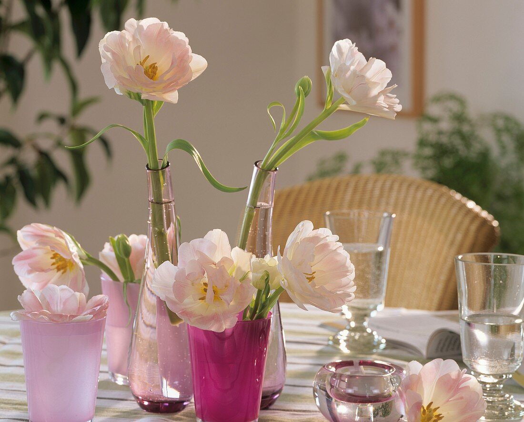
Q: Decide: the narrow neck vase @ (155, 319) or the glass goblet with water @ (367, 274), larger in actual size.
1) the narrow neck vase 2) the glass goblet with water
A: 1
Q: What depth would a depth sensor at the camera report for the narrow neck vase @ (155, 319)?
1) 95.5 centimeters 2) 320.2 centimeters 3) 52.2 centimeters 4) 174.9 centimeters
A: 1
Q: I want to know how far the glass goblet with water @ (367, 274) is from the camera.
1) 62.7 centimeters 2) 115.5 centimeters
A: 2
